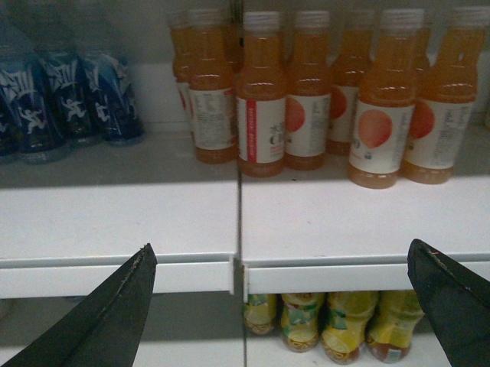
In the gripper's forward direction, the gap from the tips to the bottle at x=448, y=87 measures 0.274 metres.
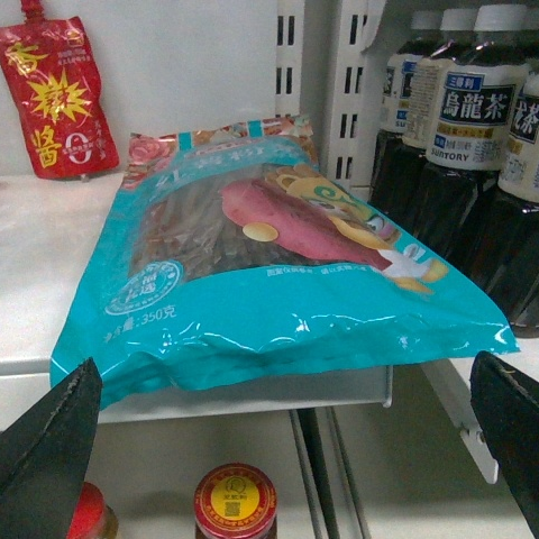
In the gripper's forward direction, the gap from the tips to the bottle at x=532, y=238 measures 0.182 metres.
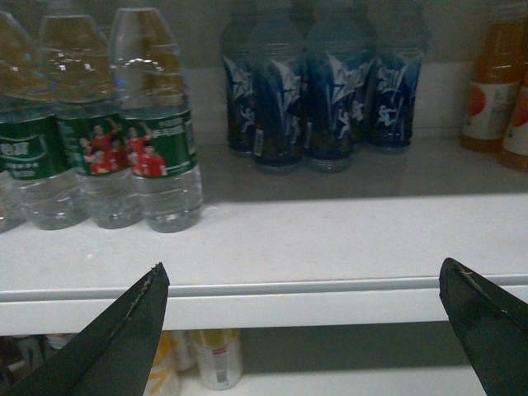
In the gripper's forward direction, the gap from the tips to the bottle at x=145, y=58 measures 0.211 metres.
